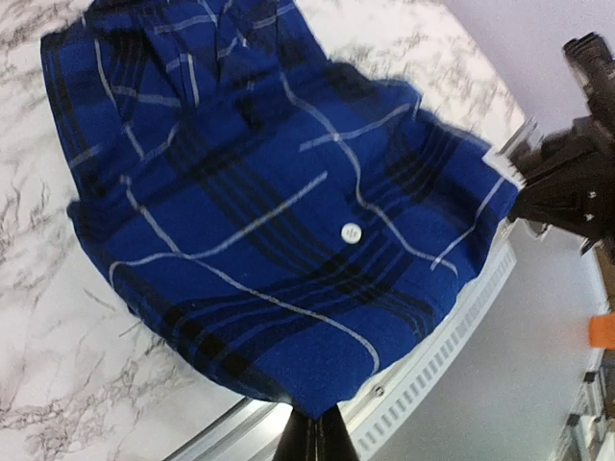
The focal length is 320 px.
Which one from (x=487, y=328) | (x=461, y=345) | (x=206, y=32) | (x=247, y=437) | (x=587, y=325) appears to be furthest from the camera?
(x=587, y=325)

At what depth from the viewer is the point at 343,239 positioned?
0.660ft

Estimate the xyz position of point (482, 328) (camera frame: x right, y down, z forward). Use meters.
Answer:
(0.203, 0.110, 0.342)

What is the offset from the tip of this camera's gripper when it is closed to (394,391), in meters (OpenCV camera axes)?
(0.075, 0.093, 0.183)

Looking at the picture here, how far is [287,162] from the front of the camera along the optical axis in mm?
213

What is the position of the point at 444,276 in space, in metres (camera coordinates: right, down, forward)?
(0.078, 0.023, 0.182)

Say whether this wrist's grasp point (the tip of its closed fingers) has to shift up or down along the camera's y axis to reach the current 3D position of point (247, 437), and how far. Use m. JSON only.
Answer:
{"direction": "down", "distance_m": 0.102}

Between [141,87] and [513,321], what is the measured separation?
1.623 ft

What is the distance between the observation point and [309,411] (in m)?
0.077

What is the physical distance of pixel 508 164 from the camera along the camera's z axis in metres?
0.197

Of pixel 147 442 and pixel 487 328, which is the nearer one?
pixel 147 442

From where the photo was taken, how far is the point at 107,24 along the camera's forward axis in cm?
21.0

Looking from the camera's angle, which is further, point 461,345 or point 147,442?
point 461,345

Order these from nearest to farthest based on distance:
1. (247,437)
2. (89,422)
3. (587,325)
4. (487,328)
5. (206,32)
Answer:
(89,422) → (247,437) → (206,32) → (487,328) → (587,325)

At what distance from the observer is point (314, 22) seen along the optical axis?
330mm

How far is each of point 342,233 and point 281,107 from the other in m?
0.120

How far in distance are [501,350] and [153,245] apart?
0.403 metres

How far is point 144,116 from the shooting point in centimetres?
21.4

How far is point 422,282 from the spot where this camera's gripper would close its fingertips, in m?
0.109

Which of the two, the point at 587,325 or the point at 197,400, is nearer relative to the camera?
the point at 197,400

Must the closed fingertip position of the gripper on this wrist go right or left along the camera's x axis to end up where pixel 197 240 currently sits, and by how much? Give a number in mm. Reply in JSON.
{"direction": "left", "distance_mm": 69}

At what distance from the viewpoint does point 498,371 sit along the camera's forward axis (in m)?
0.343

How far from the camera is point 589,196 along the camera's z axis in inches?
6.40

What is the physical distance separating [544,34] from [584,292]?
520 mm

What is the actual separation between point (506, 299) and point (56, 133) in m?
0.524

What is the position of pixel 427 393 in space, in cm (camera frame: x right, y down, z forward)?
(11.6, 16.0, 29.2)
